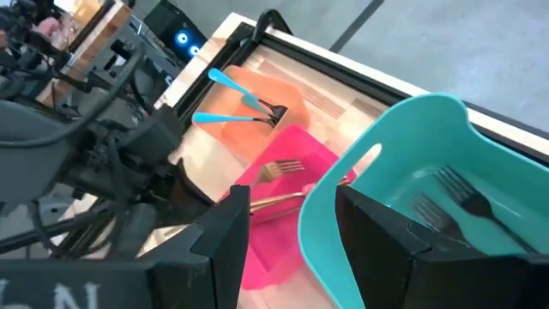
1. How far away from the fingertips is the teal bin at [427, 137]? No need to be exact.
approx 22 cm
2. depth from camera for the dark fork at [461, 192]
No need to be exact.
Roughly 29 cm.
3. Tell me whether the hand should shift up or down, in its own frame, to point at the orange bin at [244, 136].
You'd move down.
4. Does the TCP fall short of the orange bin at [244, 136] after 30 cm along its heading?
yes
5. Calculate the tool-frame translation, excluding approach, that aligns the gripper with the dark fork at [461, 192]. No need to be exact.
Shift 19 cm to the right and 9 cm down.
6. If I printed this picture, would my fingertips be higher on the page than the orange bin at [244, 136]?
No.
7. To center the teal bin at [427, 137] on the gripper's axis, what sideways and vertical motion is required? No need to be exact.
In the end effector's frame, pointing the fingers straight at the teal bin at [427, 137] calls for a shift of 14 cm to the right and 3 cm down.
